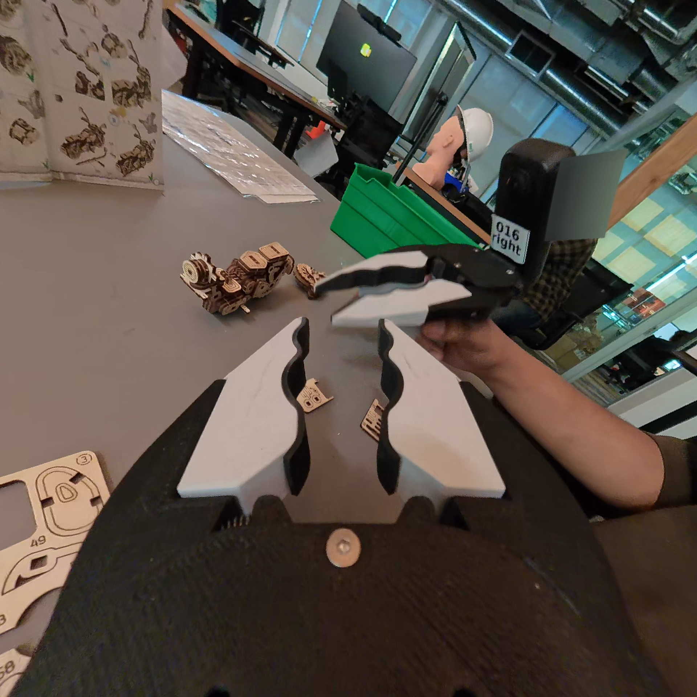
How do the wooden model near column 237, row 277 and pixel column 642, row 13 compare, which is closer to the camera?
the wooden model near column 237, row 277
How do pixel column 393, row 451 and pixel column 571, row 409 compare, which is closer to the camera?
pixel column 393, row 451
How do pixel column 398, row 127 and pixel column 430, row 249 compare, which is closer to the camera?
pixel column 430, row 249
